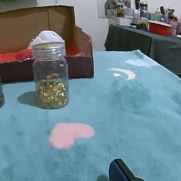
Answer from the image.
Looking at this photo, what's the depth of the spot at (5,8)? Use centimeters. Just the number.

111

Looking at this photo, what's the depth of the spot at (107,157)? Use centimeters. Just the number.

14

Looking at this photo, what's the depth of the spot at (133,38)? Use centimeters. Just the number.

95

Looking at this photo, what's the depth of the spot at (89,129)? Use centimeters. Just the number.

17

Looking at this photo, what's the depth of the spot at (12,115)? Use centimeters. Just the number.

19

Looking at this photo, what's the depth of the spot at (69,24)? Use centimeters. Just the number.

49

